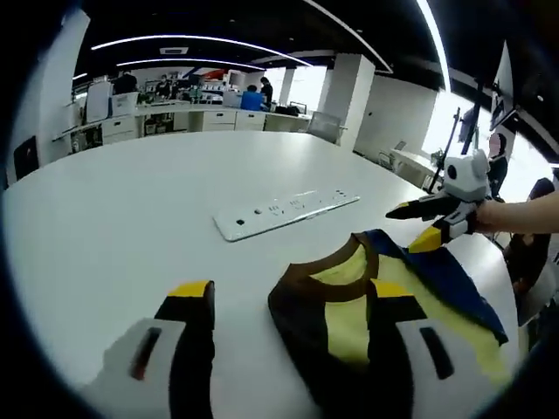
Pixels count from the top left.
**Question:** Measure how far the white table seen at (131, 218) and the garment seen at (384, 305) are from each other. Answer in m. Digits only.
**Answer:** 0.29

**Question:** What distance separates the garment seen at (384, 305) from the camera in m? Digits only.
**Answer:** 0.07

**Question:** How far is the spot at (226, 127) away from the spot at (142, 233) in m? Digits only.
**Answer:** 2.02

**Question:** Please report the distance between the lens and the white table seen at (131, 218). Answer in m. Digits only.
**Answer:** 0.19

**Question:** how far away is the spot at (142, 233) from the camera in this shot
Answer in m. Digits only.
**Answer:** 0.17

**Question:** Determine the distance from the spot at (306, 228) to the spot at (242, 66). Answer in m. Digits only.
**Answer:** 7.51

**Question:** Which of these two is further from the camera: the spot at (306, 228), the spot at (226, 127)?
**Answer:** spot at (226, 127)

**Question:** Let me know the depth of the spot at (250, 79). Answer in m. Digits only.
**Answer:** 5.78

